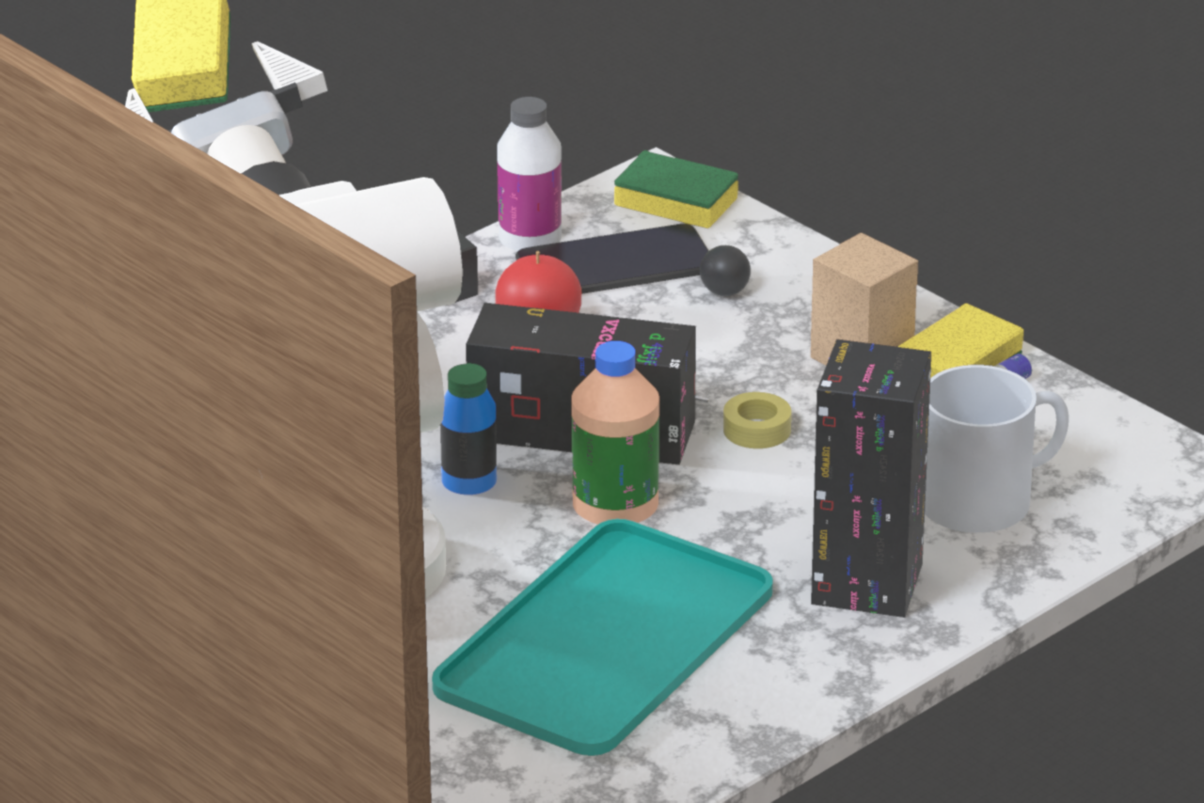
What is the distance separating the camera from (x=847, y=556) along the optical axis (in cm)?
333.3

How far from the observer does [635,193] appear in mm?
3842

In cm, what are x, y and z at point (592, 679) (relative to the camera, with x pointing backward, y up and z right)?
(-328.3, -20.3, -0.7)

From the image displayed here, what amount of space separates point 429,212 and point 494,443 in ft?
1.149

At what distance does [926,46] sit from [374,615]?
3152 mm

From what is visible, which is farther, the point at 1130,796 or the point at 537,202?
the point at 1130,796

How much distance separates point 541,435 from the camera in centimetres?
353.6

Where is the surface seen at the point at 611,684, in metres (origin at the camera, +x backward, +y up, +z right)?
(-3.277, -0.207, 0.007)

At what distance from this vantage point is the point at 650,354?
11.447 feet

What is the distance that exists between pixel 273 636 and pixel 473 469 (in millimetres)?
547

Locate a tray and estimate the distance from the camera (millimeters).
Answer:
[602,637], 3327 millimeters

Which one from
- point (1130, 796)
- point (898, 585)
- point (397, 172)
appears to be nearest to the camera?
point (898, 585)

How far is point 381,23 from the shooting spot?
594.8cm

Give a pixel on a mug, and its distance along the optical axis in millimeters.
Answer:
[984, 447], 3402 millimeters

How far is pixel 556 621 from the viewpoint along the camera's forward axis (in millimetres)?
3344

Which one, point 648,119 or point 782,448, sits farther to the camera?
point 648,119

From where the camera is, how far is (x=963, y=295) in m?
5.366

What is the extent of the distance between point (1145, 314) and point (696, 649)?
2115 mm

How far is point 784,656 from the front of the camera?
3311 mm
